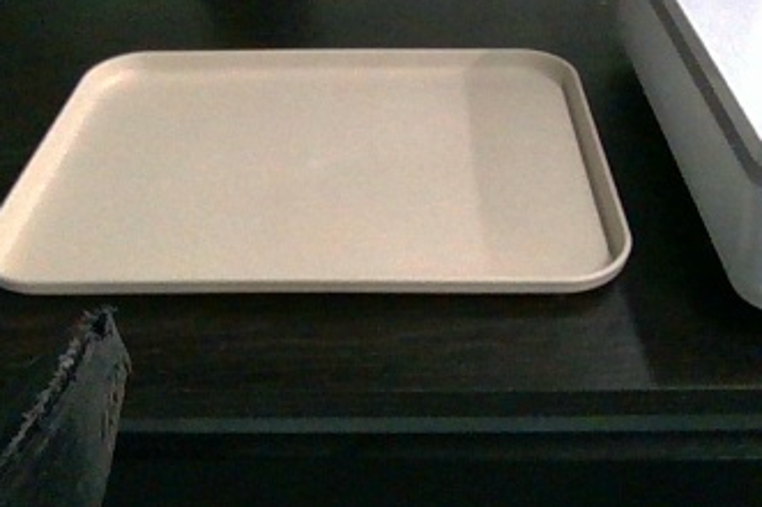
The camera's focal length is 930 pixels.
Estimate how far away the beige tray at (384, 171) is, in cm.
48.0
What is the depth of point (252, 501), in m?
0.377
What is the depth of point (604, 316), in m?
0.400
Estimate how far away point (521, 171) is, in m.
0.489
